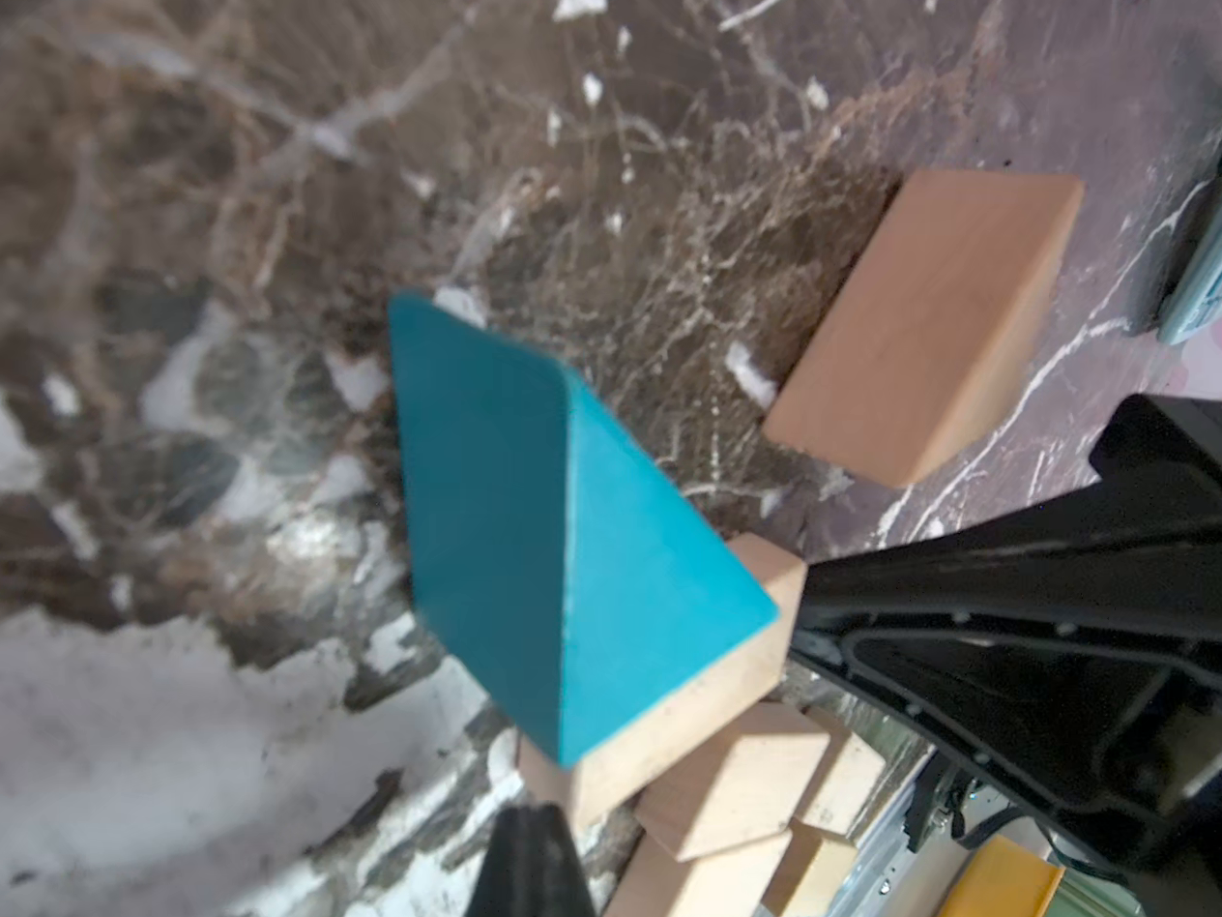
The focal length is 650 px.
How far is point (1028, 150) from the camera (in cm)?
16.2
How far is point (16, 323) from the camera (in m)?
0.05
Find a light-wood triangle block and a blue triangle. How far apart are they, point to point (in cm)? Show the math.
Light-wood triangle block: at (905, 380), depth ≈ 11.1 cm
Blue triangle: at (583, 589), depth ≈ 5.7 cm
Gap across the image ≈ 6.4 cm
Depth gap = 11.1 − 5.7 = 5.4 cm
Straight-line distance = √(gap across the image² + depth gap²) = √(6.4² + 5.4²) = 8.4 cm
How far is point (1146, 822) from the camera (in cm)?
12.2
